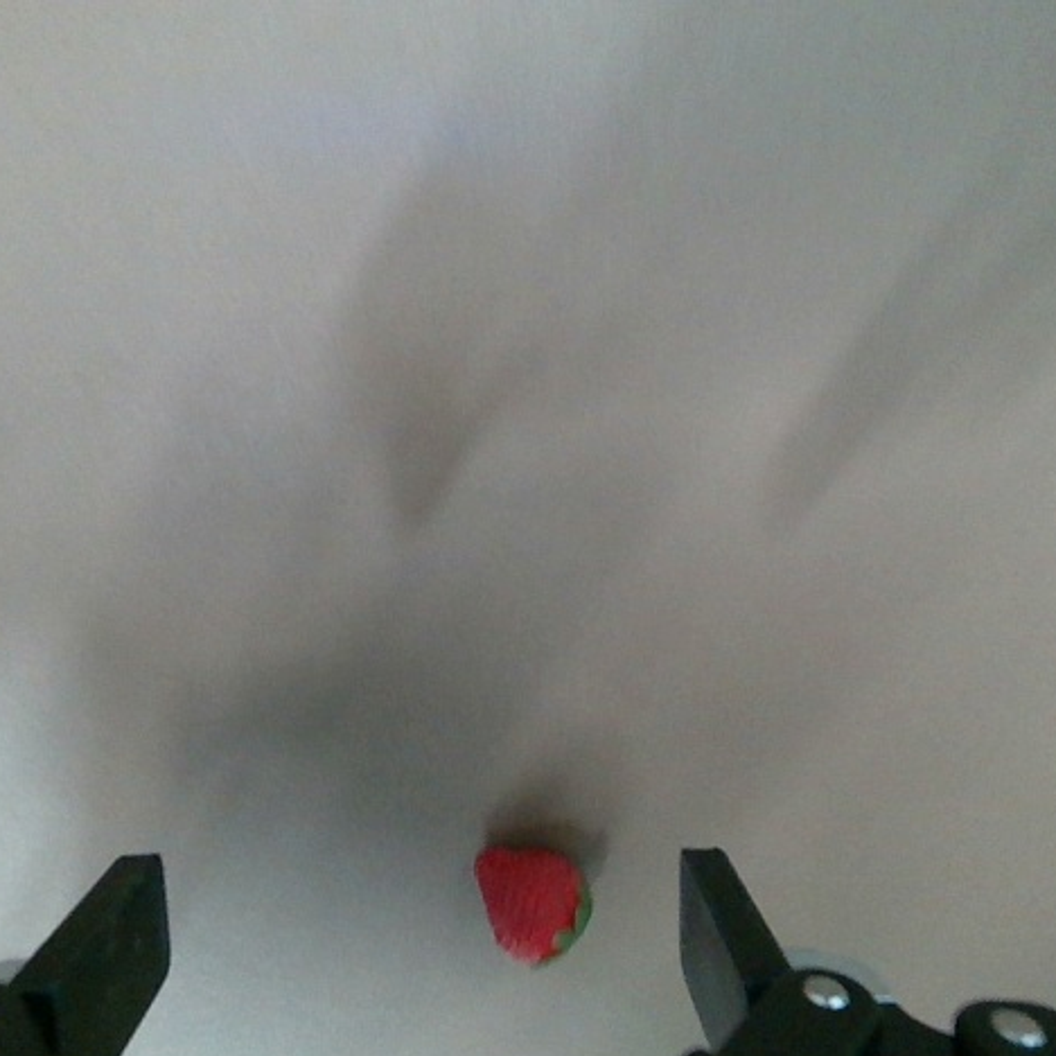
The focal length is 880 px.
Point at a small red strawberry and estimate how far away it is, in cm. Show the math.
Location: (533, 890)
Endpoints: (487, 914), (584, 884)
Apparent size = sqrt((584 - 487)**2 + (914 - 884)**2) = 102 px
Physical size ~ 3.0 cm
Distance from the camera = focal length * physical size / apparent size = 880 * 3.0 / 102 = 25.9 cm
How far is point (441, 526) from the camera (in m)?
0.228
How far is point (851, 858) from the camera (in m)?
0.271
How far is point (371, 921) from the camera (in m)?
0.286
